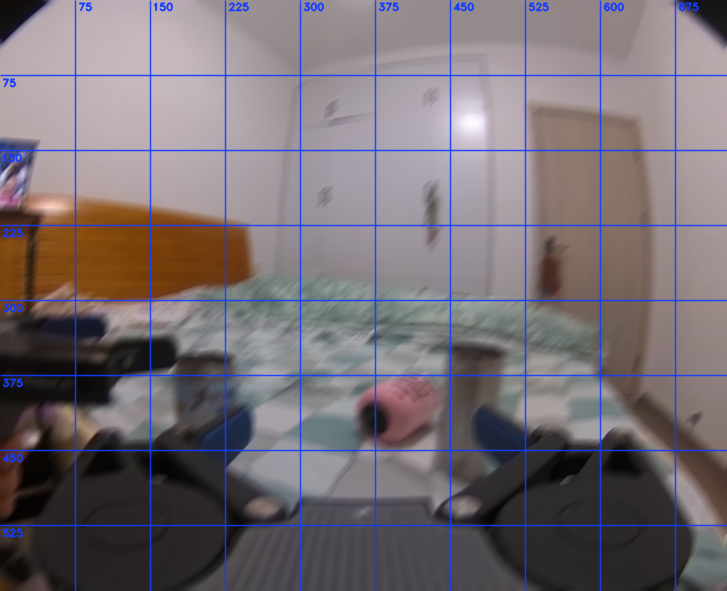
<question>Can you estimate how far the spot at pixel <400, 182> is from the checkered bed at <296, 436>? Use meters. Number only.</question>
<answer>2.25</answer>
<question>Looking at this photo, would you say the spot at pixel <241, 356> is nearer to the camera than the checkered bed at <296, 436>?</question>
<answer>no</answer>
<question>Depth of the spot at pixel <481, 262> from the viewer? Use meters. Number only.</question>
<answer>2.13</answer>
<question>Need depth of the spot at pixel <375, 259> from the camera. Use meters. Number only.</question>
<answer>2.43</answer>
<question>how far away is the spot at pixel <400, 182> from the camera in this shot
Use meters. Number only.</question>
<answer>2.30</answer>
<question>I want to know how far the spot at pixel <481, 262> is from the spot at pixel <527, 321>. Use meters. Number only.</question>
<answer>1.19</answer>
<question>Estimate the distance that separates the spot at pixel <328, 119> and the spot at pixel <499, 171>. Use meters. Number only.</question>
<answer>1.49</answer>
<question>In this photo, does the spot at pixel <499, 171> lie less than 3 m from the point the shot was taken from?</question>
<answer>yes</answer>
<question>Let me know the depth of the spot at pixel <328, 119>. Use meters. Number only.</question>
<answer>2.48</answer>
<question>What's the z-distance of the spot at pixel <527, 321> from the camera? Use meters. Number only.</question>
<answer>1.04</answer>
